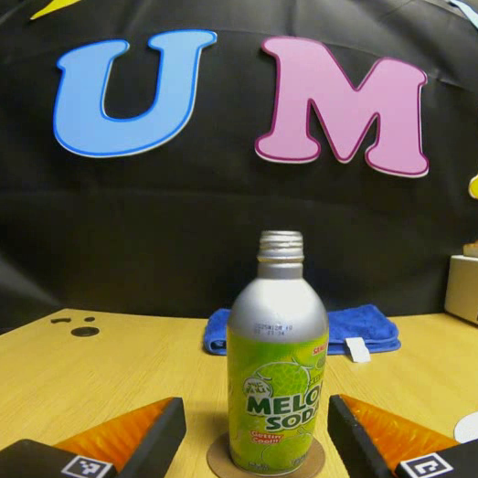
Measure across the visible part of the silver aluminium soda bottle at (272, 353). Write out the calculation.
Actual span: about 5.5 cm
Edges: (227, 353), (326, 353)
Span in the image = 326 - 227 = 99 px
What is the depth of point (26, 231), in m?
0.442
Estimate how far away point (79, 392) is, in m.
0.257
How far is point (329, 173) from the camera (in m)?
0.469
